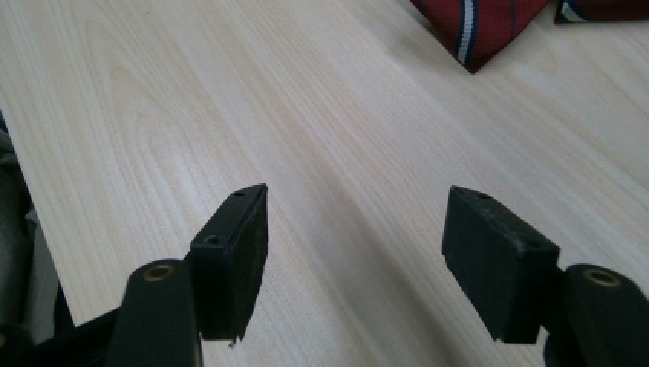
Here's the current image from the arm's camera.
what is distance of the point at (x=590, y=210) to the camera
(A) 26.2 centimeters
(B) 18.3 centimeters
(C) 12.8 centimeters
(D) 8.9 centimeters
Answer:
(C) 12.8 centimeters
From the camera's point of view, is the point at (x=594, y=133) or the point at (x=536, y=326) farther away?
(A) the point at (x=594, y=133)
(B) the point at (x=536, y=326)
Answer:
(A) the point at (x=594, y=133)
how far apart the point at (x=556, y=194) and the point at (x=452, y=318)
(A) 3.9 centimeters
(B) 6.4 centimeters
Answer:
(B) 6.4 centimeters
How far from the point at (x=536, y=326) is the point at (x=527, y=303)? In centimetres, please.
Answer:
0.6 centimeters
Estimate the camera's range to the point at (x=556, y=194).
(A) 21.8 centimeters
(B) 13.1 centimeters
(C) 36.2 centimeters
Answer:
(B) 13.1 centimeters
